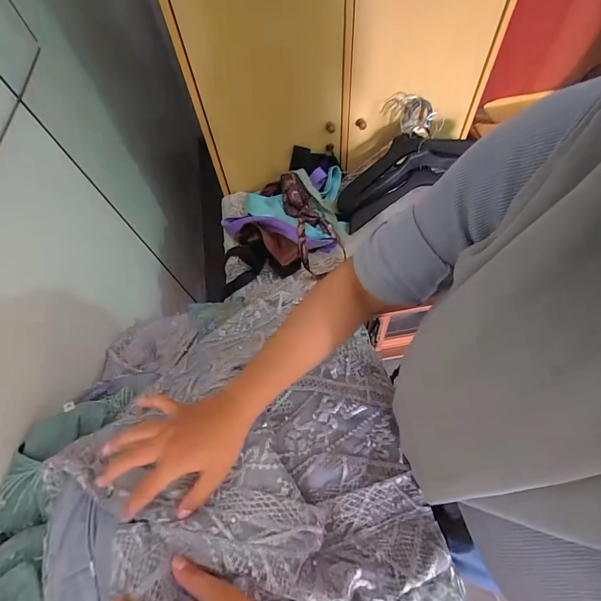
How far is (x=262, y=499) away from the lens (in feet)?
1.113

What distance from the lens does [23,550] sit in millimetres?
331

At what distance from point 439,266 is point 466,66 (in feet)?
2.750

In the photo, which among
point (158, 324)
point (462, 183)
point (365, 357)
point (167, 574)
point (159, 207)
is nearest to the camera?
point (462, 183)

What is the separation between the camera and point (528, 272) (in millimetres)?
190

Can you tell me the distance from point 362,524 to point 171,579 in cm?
21.5

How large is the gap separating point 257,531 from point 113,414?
10.63 inches

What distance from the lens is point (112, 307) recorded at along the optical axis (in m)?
0.831

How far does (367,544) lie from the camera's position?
0.397 metres

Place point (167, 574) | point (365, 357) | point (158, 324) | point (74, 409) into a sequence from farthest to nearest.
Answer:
point (158, 324)
point (365, 357)
point (74, 409)
point (167, 574)

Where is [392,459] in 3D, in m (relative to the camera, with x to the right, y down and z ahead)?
(0.125, 0.216, 0.457)

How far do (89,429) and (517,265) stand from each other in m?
0.482

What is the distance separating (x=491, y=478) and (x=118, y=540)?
1.111 feet

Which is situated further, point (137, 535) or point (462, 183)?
point (137, 535)

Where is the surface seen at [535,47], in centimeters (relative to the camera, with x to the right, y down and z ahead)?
(58.4, -63.0, 83.8)

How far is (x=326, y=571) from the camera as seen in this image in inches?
14.32

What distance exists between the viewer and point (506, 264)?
20.0 centimetres

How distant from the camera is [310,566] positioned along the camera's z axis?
345 millimetres

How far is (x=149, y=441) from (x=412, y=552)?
333 mm

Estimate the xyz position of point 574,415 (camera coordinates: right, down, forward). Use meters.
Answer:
(0.136, 0.057, 0.166)

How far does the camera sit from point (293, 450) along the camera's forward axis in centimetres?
42.5

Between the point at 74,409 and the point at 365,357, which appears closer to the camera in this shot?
the point at 74,409
